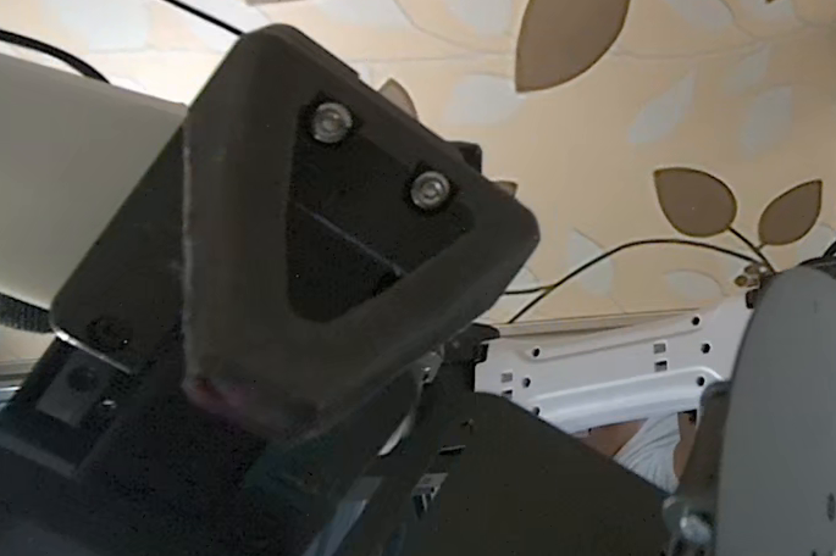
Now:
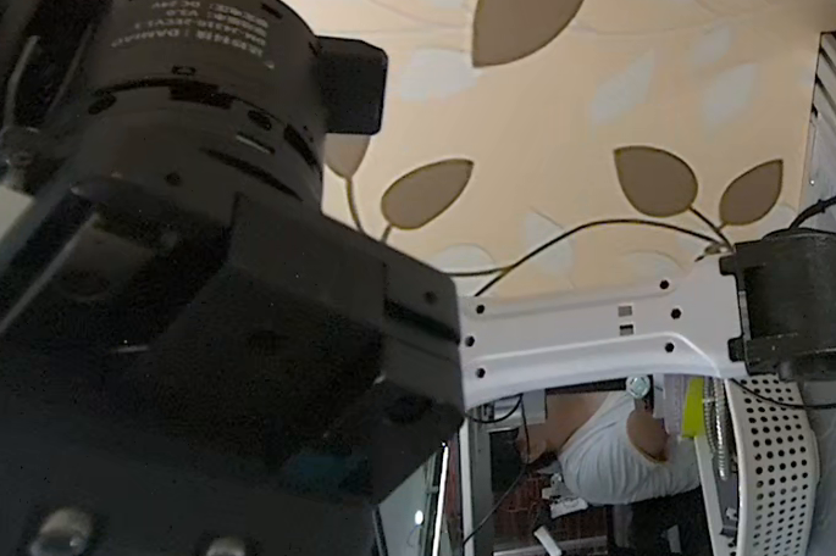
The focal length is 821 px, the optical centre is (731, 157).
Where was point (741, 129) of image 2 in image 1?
[780, 150]
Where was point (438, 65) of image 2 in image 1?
[483, 90]
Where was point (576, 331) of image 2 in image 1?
[613, 369]
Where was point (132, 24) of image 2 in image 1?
moved
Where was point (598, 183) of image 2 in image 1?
[638, 204]
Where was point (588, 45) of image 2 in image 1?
[628, 69]
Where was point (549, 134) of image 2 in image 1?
[590, 156]
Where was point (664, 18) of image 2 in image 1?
[702, 42]
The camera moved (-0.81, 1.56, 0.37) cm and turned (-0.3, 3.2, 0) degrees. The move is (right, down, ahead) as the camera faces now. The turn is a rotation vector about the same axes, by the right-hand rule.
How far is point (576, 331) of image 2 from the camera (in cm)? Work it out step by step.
Same point in image 1: (613, 369)
Lens distortion: small, but non-square pixels can throw off triangulation
Estimated depth ≈ 47.5 cm
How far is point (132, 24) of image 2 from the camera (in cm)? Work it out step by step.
Same point in image 1: it moved, so can't triangulate
Estimated depth ≈ 20.0 cm
